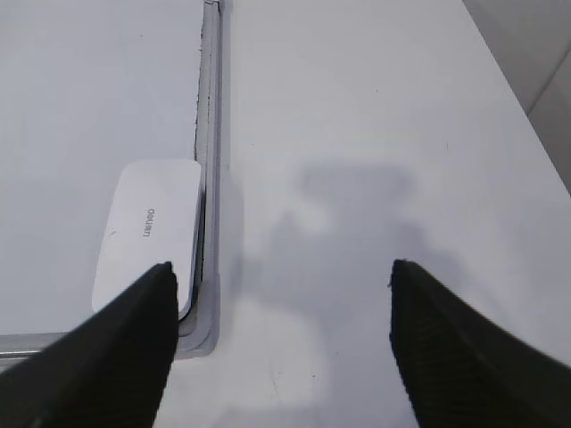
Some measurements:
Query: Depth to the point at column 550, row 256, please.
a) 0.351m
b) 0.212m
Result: a
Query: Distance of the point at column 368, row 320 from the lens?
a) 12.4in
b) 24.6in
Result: a
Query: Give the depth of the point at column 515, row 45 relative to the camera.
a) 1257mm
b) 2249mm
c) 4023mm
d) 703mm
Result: d
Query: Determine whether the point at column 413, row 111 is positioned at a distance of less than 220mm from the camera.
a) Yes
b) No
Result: b
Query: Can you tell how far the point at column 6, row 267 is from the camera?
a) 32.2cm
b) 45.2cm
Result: a
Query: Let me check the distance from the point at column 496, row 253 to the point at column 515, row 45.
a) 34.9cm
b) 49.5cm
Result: b
